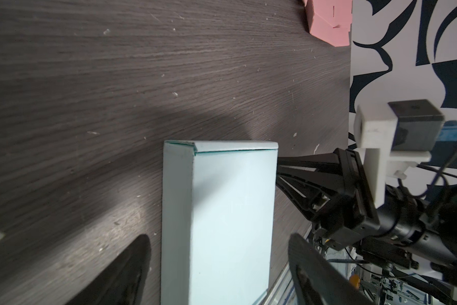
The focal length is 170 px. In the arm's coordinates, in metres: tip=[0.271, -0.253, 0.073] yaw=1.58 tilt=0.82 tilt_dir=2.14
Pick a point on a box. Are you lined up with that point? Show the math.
Box: at (219, 175)
Going straight down, the gripper lands at: (194, 231)
Error right in the image: about 0.020 m
Error up in the image: about 0.031 m
Image right, in the arm's axes = (cos(yaw), sin(yaw)) = (cos(1.58), sin(1.58)) = (-0.009, 1.000)
Image up, in the arm's axes = (-sin(yaw), cos(yaw)) = (-1.000, -0.009)
Move = error right * image right + error up * image up = 0.020 * (-0.009, 1.000) + 0.031 * (-1.000, -0.009) = (-0.031, 0.020) m
Target = tip + move = (0.271, -0.253) + (-0.031, 0.020) = (0.240, -0.233) m
Distance to move = sqrt((-0.031)^2 + 0.020^2) = 0.037 m
Lined up (within 0.02 m)? 0.037 >= 0.02, so no
